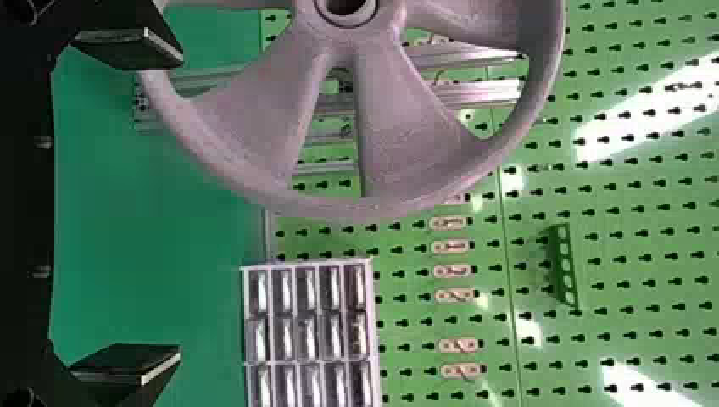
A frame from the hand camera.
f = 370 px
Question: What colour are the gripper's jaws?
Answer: The gripper's jaws are black.

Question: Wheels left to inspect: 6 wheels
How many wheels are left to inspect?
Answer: There are 6 wheels left to inspect.

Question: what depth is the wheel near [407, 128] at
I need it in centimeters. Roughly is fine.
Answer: 25 cm.

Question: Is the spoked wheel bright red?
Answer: No, it's grey.

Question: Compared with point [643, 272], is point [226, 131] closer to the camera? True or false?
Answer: True.

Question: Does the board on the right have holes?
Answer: Yes, many holes.

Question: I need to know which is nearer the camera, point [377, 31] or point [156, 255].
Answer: Point [377, 31].

